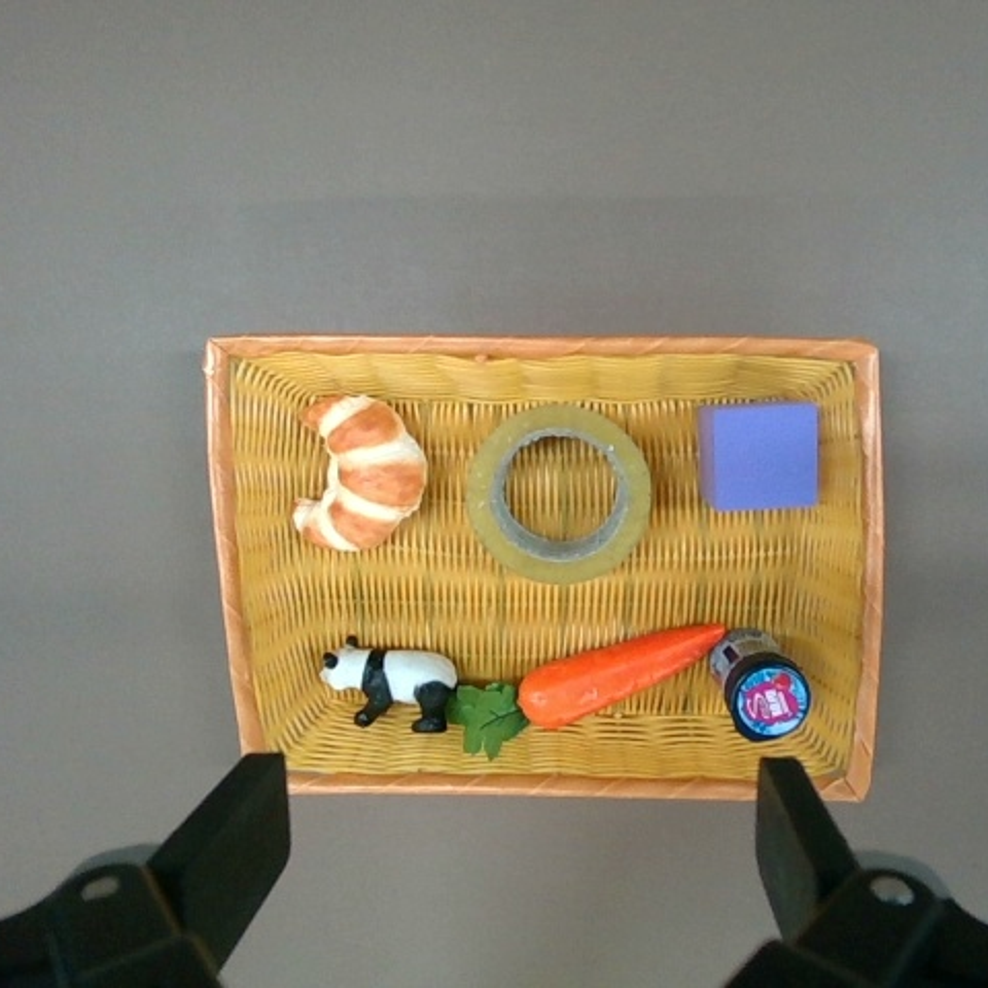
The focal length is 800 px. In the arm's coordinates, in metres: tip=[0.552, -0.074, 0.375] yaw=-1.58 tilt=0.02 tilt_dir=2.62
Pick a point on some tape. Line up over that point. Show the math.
Tape: pixel (550, 560)
Going straight down, the gripper lands at: (561, 542)
Offset right in the image ≈ -0.007 m
Offset up in the image ≈ -0.006 m
Image right, in the arm's axes = (cos(yaw), sin(yaw)) = (cos(-1.58), sin(-1.58)) = (-0.009, -1.000)
Image up, in the arm's axes = (-sin(yaw), cos(yaw)) = (1.000, -0.009)
Move = offset right × image right + offset up × image up = -0.007 × (-0.009, -1.000) + (-0.006) × (1.000, -0.009) = (-0.006, 0.007) m
New position = tip + move = (0.552, -0.074) + (-0.006, 0.007) = (0.546, -0.067) m
Distance to move = √((-0.006)² + 0.007²) = 0.009 m
Lined up before the move (within 0.02 m)? 0.009 < 0.02, so yes
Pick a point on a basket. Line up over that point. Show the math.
Basket: pixel (793, 575)
Going straight down, the gripper lands at: (561, 542)
Offset right in the image ≈ 0.152 m
Offset up in the image ≈ -0.026 m
Image right, in the arm's axes = (cos(yaw), sin(yaw)) = (cos(-1.58), sin(-1.58)) = (-0.009, -1.000)
Image up, in the arm's axes = (-sin(yaw), cos(yaw)) = (1.000, -0.009)
Move = offset right × image right + offset up × image up = 0.152 × (-0.009, -1.000) + (-0.026) × (1.000, -0.009) = (-0.027, -0.152) m
New position = tip + move = (0.552, -0.074) + (-0.027, -0.152) = (0.525, -0.226) m
Distance to move = √((-0.027)² + (-0.152)²) = 0.154 m
Lined up before the move (within 0.02 m)? 0.154 ≥ 0.02, so no
